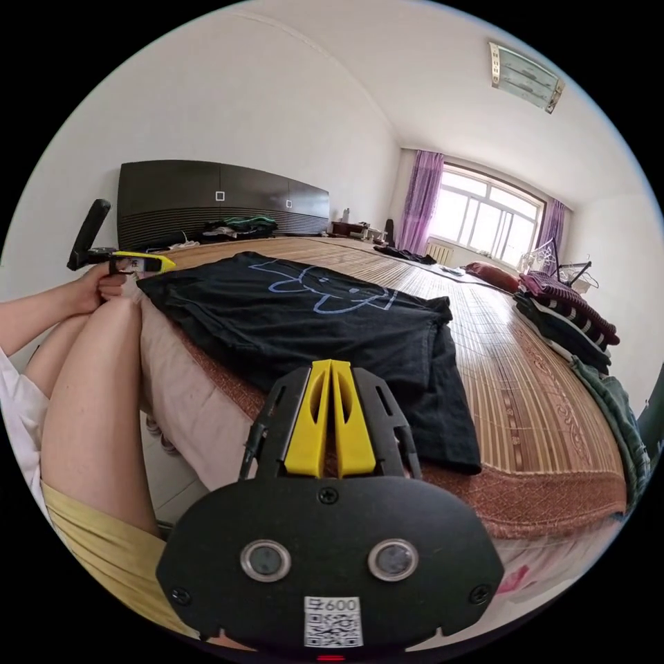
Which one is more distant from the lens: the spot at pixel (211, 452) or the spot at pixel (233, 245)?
The spot at pixel (233, 245)
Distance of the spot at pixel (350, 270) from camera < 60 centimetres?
No
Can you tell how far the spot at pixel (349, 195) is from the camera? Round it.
Around 297 centimetres
